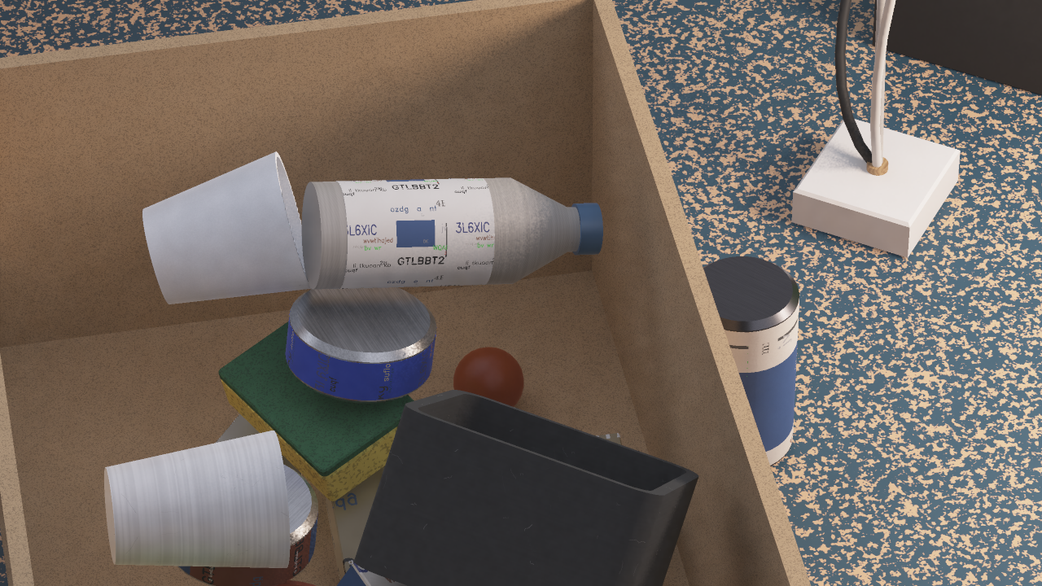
Seen from the camera, the ball at [490, 375] lies at a depth of two hundred fifty-six centimetres.
The depth of the bottle at [437, 232] is two hundred forty-two centimetres.
From where the picture was taken, the bin at [518, 502] is about two hundred eighteen centimetres away.
The distance separating the bin at [518, 502] and the ball at [490, 375] is roughly thirty-nine centimetres.
Measured in 3D, the distance from the sponge at [310, 418] to the bottle at [437, 232] is thirteen centimetres.
The scene depth at the spot at [186, 177] is two hundred fifty-eight centimetres.
